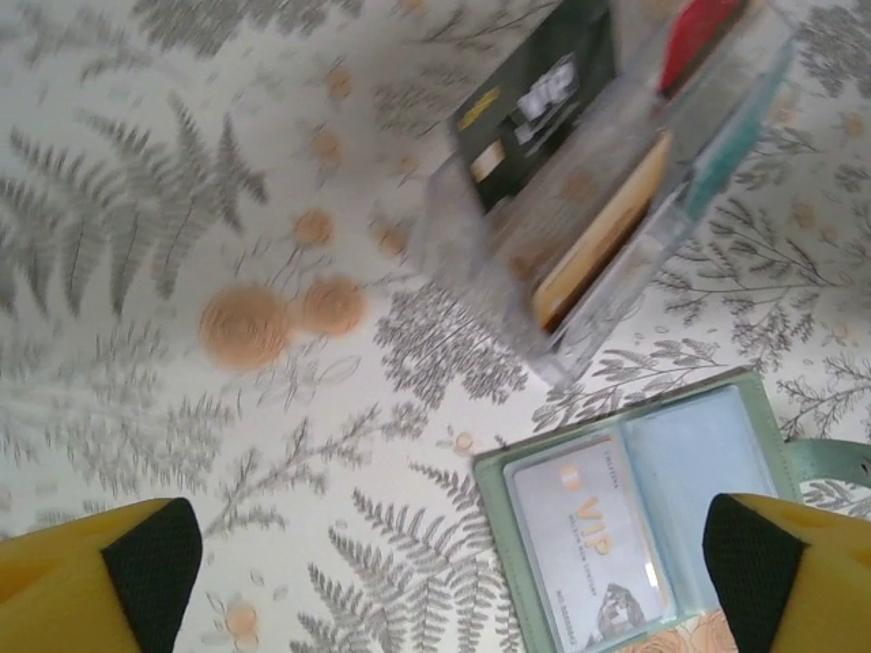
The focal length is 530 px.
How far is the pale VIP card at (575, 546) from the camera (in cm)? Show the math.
True span ≈ 5.9 cm
Opposite edges: (532, 561), (646, 524)
Span in pixels = √((646 - 532)² + (561 - 524)²) = 120 px
Depth = focal length × true span / span in pixels = 530 × 5.9 / 120 = 26.1 cm
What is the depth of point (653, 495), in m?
0.255
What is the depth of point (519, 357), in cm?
26.4
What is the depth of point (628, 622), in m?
0.246
